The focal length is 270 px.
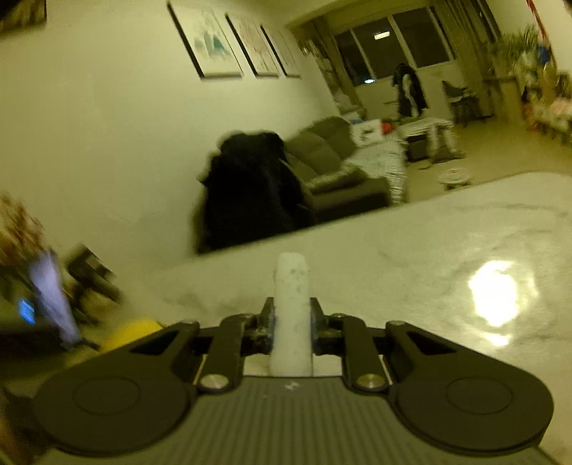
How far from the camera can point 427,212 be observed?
288mm

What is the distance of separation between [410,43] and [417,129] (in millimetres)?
2560

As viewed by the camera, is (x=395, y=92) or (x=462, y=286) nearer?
(x=462, y=286)

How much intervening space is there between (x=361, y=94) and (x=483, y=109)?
230.9 cm

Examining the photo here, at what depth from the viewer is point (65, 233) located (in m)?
0.603

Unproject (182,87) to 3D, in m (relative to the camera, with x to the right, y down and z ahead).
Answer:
(-0.579, -0.786, 1.124)

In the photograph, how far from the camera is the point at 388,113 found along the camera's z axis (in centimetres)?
405.2

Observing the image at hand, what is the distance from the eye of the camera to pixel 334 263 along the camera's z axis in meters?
0.286

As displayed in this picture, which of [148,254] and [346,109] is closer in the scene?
[148,254]

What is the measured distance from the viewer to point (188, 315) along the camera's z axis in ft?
1.053

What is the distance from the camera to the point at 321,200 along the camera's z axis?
1.042m

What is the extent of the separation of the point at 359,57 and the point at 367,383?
206.75 inches

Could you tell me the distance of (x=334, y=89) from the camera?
3992 millimetres

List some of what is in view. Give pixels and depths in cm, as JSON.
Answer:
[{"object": "white sponge", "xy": [291, 304], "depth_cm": 9.9}]

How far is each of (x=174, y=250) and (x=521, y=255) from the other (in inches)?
41.84

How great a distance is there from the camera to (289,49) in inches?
99.93

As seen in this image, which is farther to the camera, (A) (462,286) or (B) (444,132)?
(B) (444,132)

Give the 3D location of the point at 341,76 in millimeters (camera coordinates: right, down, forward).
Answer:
(833, -2918, 4084)
